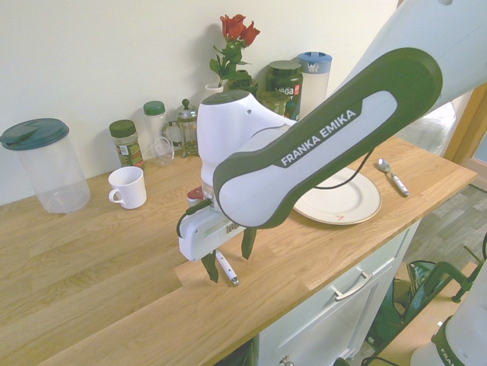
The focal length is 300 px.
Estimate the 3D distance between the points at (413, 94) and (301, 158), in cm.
10.5
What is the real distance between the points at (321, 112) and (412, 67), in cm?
7.7
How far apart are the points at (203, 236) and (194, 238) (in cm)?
2.2
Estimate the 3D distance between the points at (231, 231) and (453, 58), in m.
0.39
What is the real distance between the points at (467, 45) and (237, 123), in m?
0.25
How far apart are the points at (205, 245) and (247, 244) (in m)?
0.14
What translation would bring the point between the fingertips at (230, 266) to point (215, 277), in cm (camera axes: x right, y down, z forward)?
-2.7, 0.8, -4.3
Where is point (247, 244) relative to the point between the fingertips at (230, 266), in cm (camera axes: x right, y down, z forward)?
3.4, -4.5, -0.2
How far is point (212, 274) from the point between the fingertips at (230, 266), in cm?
5.9
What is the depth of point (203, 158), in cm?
43.8
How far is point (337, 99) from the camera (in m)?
0.26
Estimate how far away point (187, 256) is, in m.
0.48
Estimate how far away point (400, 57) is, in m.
0.24
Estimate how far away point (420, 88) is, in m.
0.24
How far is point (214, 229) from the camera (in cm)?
49.3
